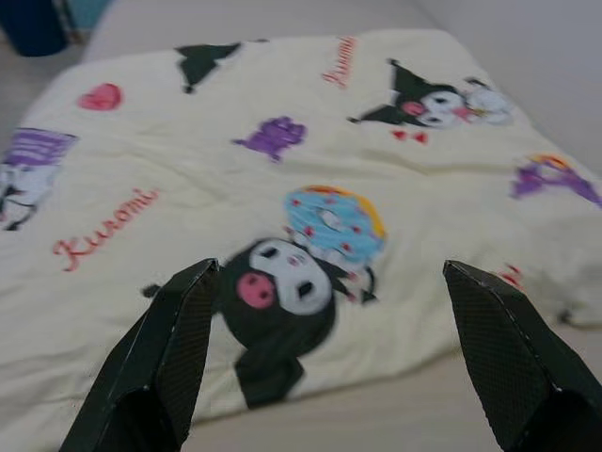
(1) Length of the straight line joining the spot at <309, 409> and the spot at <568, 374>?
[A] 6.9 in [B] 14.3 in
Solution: B
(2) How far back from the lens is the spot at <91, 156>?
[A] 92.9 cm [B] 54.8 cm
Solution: B
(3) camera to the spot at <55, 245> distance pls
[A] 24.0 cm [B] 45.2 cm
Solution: B
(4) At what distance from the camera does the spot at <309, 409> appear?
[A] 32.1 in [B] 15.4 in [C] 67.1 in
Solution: B
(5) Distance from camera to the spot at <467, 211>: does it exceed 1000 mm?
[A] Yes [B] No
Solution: B
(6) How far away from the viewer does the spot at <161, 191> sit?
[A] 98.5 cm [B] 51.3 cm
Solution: B
